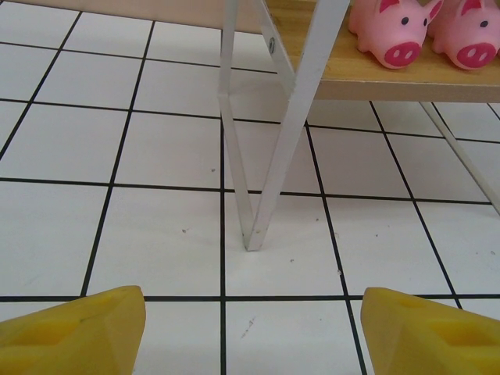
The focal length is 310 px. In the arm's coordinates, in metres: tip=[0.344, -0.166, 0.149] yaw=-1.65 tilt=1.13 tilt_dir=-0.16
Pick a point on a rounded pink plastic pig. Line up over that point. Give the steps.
Rounded pink plastic pig: at (389, 27)
Going straight down, the gripper lands at: (212, 370)
Error right in the image: about 0.055 m
Error up in the image: about 0.112 m
Image right, in the arm's axes = (cos(yaw), sin(yaw)) = (cos(-1.65), sin(-1.65)) = (-0.079, -0.997)
Image up, in the arm's axes = (-sin(yaw), cos(yaw)) = (0.997, -0.079)
Move = error right * image right + error up * image up = 0.055 * (-0.079, -0.997) + 0.112 * (0.997, -0.079) = (0.107, -0.064) m
Goal = tip + move = (0.344, -0.166) + (0.107, -0.064) = (0.451, -0.230) m
Length of the move = sqrt(0.107^2 + (-0.064)^2) = 0.125 m
Lined up to begin with (within 0.02 m)? 0.125 >= 0.02, so no
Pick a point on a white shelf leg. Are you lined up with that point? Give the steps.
White shelf leg: at (329, 16)
Going straight down, the gripper lands at: (212, 370)
Error right in the image: about 0.018 m
Error up in the image: about 0.086 m
Image right, in the arm's axes = (cos(yaw), sin(yaw)) = (cos(-1.65), sin(-1.65)) = (-0.079, -0.997)
Image up, in the arm's axes = (-sin(yaw), cos(yaw)) = (0.997, -0.079)
Move = error right * image right + error up * image up = 0.018 * (-0.079, -0.997) + 0.086 * (0.997, -0.079) = (0.084, -0.025) m
Goal = tip + move = (0.344, -0.166) + (0.084, -0.025) = (0.428, -0.191) m
Length of the move = sqrt(0.084^2 + (-0.025)^2) = 0.088 m
Lined up (within 0.02 m)? 0.088 >= 0.02, so no
